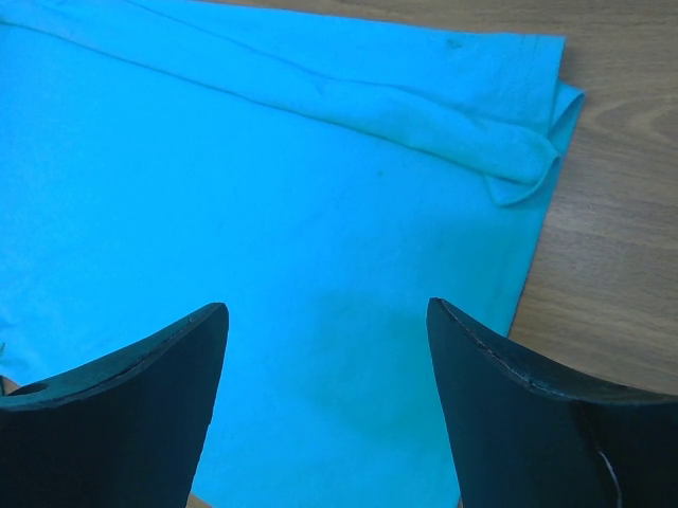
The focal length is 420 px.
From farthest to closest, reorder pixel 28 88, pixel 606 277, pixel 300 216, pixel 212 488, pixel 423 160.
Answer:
pixel 28 88 > pixel 212 488 > pixel 300 216 > pixel 423 160 > pixel 606 277

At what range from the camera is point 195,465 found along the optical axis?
11.7 cm

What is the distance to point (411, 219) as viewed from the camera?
0.24 metres

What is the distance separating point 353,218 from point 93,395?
194 mm

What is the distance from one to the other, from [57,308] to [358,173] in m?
0.28

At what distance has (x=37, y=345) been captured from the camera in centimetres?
35.4

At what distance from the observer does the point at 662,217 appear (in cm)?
19.5

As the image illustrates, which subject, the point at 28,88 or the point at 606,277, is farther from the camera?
the point at 28,88

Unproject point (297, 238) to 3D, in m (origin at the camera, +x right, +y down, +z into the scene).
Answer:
(-0.028, -0.012, 0.266)

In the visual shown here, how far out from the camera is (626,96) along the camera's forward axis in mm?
199

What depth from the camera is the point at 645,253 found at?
198 mm

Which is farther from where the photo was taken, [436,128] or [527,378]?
[436,128]

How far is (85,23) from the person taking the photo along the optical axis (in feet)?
1.07

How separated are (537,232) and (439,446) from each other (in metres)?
0.13

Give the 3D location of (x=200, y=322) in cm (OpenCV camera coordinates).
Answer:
(-4.1, 1.9, 12.1)

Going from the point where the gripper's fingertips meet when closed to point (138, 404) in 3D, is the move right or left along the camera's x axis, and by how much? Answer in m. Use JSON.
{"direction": "left", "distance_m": 0.036}

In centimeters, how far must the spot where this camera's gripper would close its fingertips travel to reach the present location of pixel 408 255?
10.3

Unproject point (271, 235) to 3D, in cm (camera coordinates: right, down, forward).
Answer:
(-4.5, -1.4, 27.3)

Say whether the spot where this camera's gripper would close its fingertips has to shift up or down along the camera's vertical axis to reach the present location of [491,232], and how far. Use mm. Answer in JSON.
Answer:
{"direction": "up", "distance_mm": 32}

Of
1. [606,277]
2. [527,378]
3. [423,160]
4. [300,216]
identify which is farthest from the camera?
[300,216]

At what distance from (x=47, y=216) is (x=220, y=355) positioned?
30.7 cm

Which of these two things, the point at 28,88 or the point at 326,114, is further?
the point at 28,88

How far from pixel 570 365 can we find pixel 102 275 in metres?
0.33

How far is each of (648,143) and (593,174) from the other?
0.03 m

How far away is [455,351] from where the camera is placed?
116 millimetres

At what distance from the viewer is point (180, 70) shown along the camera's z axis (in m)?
0.29

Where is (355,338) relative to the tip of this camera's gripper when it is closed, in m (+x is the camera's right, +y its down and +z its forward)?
(0.014, 0.030, 0.104)
